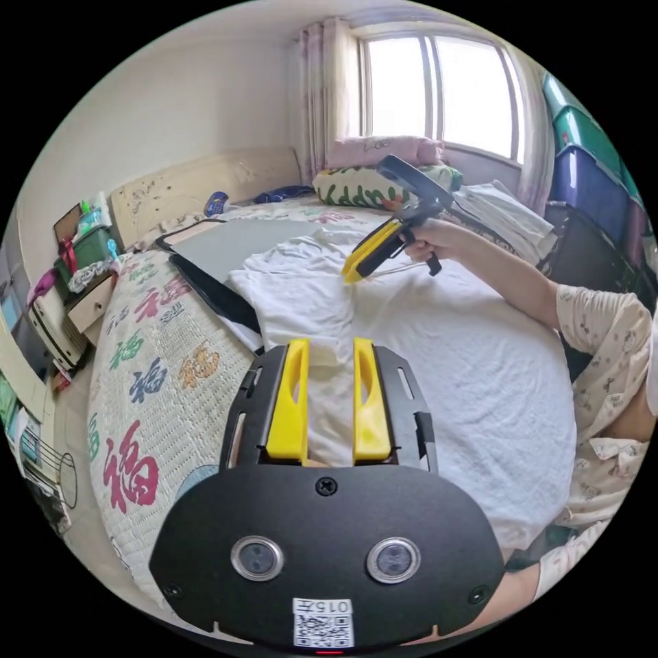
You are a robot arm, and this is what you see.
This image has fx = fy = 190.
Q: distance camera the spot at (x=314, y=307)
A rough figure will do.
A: About 34 centimeters.
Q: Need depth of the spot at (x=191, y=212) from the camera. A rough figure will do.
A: About 144 centimeters.
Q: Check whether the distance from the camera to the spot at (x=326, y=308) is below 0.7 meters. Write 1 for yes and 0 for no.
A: 1
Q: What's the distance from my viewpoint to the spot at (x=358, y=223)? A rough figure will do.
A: About 83 centimeters.
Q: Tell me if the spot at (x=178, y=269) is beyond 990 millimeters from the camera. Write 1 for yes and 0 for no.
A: 0
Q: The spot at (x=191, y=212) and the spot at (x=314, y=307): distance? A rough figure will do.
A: About 220 centimeters.
